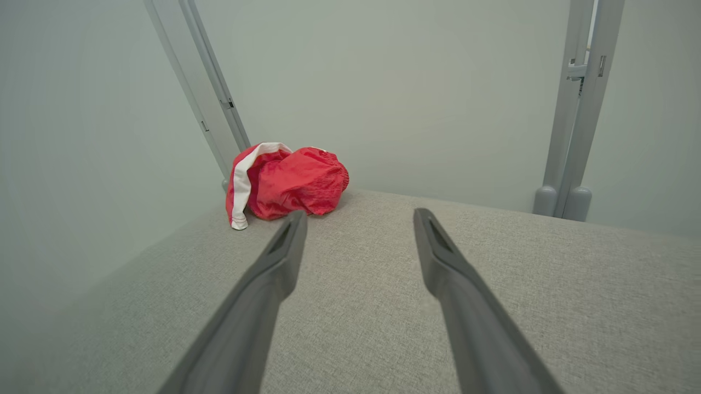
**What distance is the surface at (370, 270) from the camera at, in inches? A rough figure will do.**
12 inches

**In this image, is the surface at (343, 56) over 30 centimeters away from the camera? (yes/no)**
Yes

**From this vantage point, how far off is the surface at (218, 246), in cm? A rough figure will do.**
40 centimeters

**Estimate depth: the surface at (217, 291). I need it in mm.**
319 millimeters

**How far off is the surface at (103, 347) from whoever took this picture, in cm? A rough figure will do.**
29 centimeters

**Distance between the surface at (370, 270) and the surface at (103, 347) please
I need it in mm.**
309 millimeters

